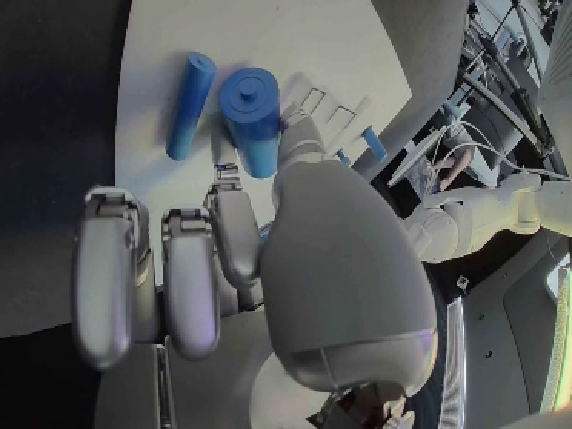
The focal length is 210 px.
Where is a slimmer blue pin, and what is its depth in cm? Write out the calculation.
Pixel: (189, 103)
Edges: (175, 160), (203, 56)
Apparent span = √((203 - 175)² + (160 - 56)²) = 108 px
True span ≈ 4.9 cm
Depth = focal length × true span / apparent span = 210 × 4.9 / 108 = 9.5 cm
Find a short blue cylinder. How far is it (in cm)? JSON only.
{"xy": [254, 114], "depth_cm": 10.4}
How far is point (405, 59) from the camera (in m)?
0.199
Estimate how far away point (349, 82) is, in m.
0.173
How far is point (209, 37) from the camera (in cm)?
8.6
